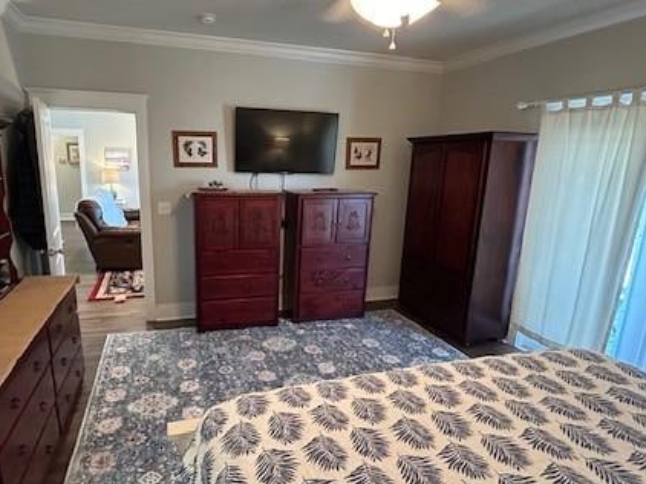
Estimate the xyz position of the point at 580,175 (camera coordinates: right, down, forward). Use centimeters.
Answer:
(182, -48, 307)

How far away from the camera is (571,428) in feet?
4.91

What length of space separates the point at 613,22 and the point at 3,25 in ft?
13.7

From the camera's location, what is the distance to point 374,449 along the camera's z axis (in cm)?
127

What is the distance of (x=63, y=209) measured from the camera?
794cm

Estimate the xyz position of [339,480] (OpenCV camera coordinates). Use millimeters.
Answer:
(37, 683, 1128)

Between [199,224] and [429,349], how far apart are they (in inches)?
88.4

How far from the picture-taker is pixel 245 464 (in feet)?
3.75

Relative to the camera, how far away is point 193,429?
5.10 feet

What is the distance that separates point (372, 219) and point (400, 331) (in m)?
1.13

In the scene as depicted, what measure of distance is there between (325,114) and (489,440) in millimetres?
3166

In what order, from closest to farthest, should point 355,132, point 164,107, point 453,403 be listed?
point 453,403 < point 164,107 < point 355,132

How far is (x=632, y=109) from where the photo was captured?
108 inches

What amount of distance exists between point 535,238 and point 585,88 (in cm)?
114

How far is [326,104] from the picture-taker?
3.94 metres

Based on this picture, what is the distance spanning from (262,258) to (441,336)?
1.81 m

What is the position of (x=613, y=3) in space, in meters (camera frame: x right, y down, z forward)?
(1.80, -1.50, 2.73)

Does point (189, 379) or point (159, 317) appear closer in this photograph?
point (189, 379)

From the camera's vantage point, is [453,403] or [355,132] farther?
[355,132]

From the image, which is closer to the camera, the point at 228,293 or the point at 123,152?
the point at 228,293

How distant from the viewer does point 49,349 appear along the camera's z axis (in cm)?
184

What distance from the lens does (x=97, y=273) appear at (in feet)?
16.0

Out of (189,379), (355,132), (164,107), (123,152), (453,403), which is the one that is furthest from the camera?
(123,152)
